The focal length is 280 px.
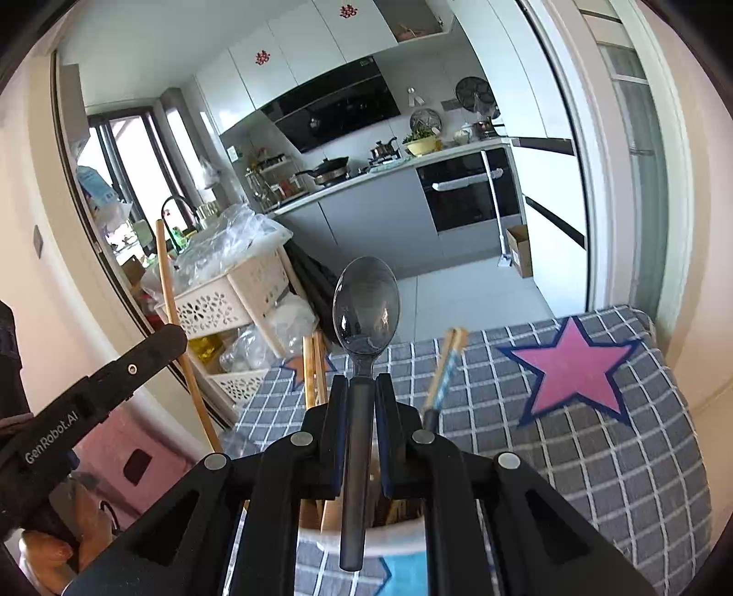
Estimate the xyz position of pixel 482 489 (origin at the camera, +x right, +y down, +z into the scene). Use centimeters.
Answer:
(3.5, 5.0, 6.3)

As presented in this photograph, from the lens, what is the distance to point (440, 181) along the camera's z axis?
5.120 feet

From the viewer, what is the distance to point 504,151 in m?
1.34

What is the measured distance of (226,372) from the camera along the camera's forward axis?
81.8 cm

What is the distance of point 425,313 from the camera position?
5.183 feet

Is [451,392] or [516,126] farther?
[516,126]

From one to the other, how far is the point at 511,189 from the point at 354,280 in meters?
1.80

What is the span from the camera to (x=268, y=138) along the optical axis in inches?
78.19

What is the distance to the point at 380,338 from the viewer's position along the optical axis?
130mm

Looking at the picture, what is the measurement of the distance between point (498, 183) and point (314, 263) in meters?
1.34

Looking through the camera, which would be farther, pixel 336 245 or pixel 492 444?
pixel 336 245

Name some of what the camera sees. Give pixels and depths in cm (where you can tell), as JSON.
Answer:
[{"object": "grey spoon", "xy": [365, 312], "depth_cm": 13.4}, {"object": "blue-patterned handle", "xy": [447, 367], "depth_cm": 18.1}, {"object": "grey checked cloth", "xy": [619, 459]}, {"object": "pink star", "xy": [573, 372], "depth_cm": 30.6}]

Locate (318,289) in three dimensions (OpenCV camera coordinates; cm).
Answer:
(-12.1, -7.1, 83.7)

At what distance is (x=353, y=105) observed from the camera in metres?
1.69

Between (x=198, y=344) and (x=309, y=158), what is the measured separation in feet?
5.90

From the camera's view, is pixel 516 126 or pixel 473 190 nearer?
pixel 516 126

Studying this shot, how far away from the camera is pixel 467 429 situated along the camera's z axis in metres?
0.32

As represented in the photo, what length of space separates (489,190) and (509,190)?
14.0 centimetres
